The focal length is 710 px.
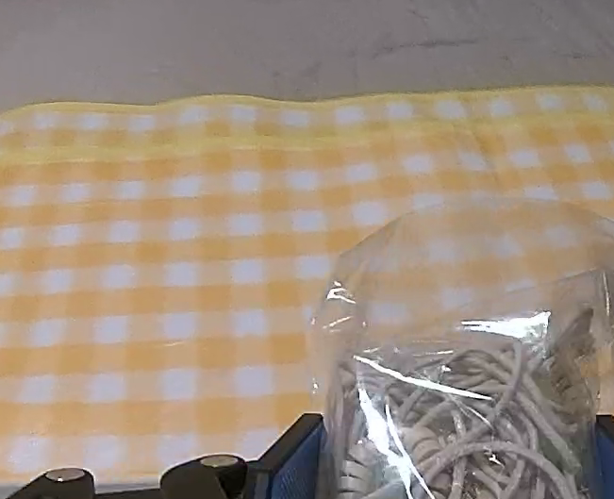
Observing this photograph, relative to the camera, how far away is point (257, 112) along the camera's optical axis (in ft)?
1.693

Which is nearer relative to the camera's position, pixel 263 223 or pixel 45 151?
pixel 263 223

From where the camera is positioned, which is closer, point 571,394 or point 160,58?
point 571,394

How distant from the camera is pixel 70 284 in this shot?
1.323 feet

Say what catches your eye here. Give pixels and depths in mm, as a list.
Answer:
- yellow checked cloth [84,276]: 408 mm
- grey bed [508,29]: 613 mm

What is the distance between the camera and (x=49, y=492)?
9.4cm

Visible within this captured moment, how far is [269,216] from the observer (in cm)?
44.5

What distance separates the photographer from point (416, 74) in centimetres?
56.0

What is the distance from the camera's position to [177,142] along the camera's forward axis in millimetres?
496

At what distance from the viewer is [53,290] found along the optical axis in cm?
39.9

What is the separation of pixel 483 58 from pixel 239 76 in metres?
0.208

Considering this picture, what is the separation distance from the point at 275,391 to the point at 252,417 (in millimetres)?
19

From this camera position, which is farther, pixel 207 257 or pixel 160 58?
pixel 160 58

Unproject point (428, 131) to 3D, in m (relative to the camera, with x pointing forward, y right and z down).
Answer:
(0.495, 0.086, -0.085)

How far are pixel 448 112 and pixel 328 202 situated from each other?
5.22 inches

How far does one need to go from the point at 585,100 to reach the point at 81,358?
0.410 meters

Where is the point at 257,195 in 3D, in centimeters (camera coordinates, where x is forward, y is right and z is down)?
(45.8, -3.2, -3.5)

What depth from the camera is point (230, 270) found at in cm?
41.2
